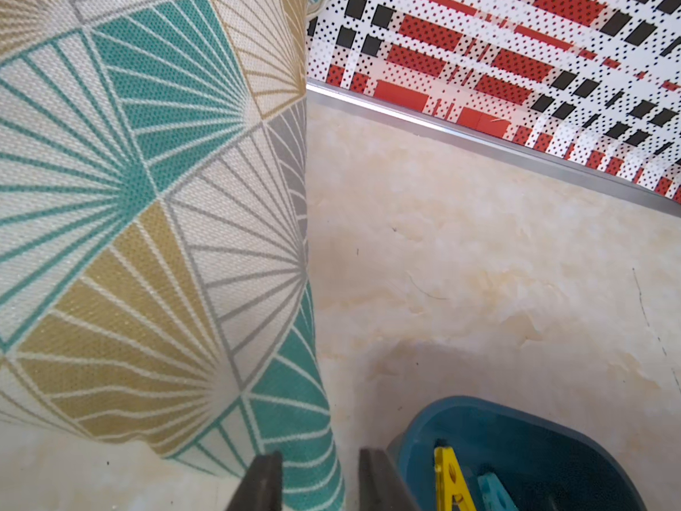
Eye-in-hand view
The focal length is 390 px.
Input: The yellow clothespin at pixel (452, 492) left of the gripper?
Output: no
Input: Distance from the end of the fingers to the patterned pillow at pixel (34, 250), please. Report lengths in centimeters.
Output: The distance from the fingertips to the patterned pillow at pixel (34, 250) is 11 centimeters.
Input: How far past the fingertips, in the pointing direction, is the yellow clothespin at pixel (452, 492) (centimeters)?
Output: In the gripper's forward direction, the gap from the tips to the yellow clothespin at pixel (452, 492) measures 11 centimeters.
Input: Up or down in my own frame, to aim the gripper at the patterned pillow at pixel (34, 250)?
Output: For pointing at the patterned pillow at pixel (34, 250), the required vertical shift in the gripper's own frame is up.
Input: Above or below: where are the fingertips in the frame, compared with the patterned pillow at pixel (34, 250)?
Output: In the frame, the fingertips are below the patterned pillow at pixel (34, 250).
